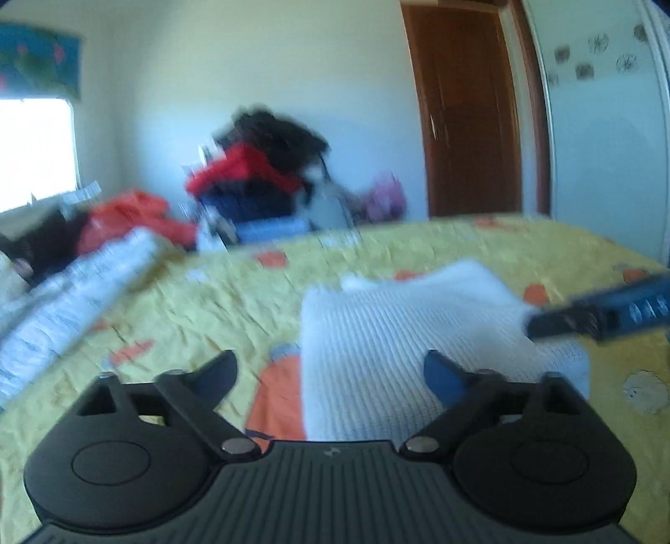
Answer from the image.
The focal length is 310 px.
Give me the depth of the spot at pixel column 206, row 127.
2.19 m
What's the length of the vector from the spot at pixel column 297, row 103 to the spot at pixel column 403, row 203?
1.12 m
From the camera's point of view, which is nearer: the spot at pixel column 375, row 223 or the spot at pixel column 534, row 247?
The spot at pixel column 534, row 247
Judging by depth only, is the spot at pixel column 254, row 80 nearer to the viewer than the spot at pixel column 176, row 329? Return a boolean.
False
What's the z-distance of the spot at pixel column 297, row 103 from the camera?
2.13 m
